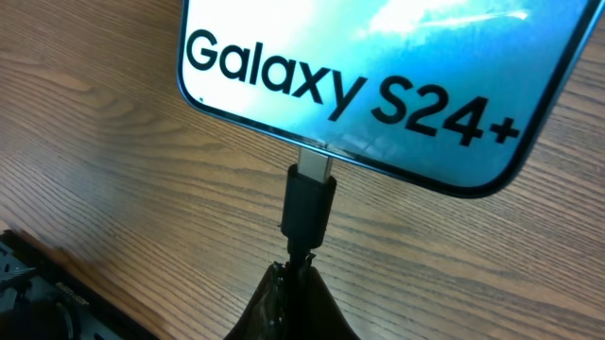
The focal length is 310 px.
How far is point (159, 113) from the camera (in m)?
0.310
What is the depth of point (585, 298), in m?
0.200
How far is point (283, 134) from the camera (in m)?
0.066
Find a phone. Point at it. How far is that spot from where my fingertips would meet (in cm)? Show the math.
Where the fingertips would meet: at (299, 281), depth ~ 9.5 cm
Phone: at (410, 86), depth ~ 5.5 cm
Forward = object depth - fingertip depth = 5.5 - 9.5 = -4.0 cm
Right of the fingertips ~ 2.0 cm
Down from the fingertips ~ -5.0 cm
Distance = sqrt(forward**2 + right**2 + down**2) = sqrt((-4.0)**2 + 2.0**2 + (-5.0)**2) = 6.7 cm
